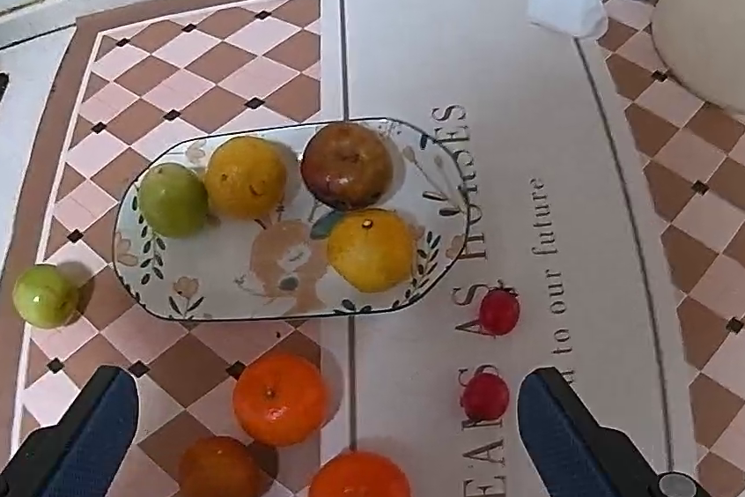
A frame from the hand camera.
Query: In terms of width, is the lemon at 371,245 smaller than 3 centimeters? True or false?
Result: false
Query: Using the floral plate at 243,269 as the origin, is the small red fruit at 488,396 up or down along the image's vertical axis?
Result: down
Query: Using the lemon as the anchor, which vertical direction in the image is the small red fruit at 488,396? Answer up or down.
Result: down
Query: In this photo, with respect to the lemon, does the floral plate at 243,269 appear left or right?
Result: left
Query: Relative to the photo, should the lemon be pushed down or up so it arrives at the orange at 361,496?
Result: down
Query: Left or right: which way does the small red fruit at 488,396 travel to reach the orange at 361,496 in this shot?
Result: left
